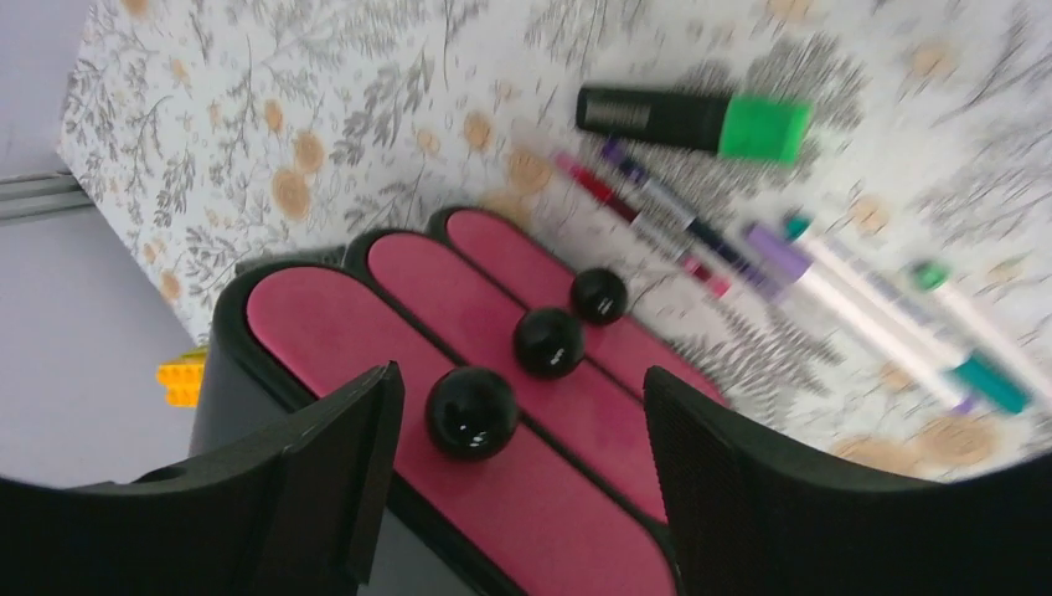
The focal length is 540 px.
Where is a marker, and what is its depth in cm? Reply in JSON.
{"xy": [809, 276], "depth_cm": 24.4}
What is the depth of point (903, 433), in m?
0.256
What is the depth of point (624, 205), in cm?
27.6
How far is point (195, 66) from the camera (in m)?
0.402
